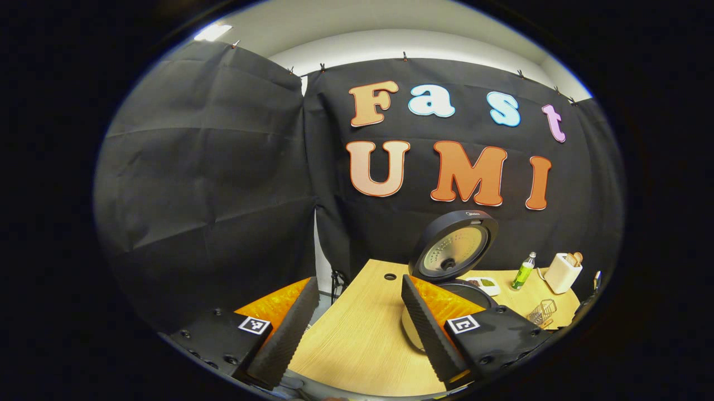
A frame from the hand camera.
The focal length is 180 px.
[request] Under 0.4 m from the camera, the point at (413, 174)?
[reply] no
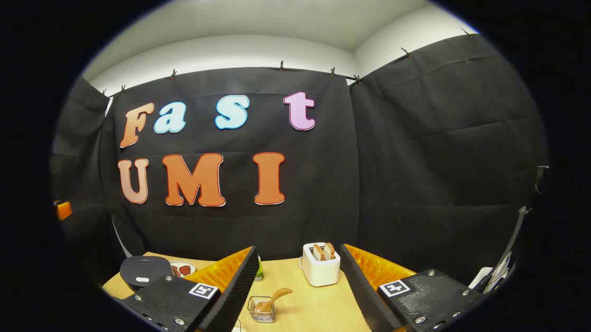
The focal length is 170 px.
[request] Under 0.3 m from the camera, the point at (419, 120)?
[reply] no
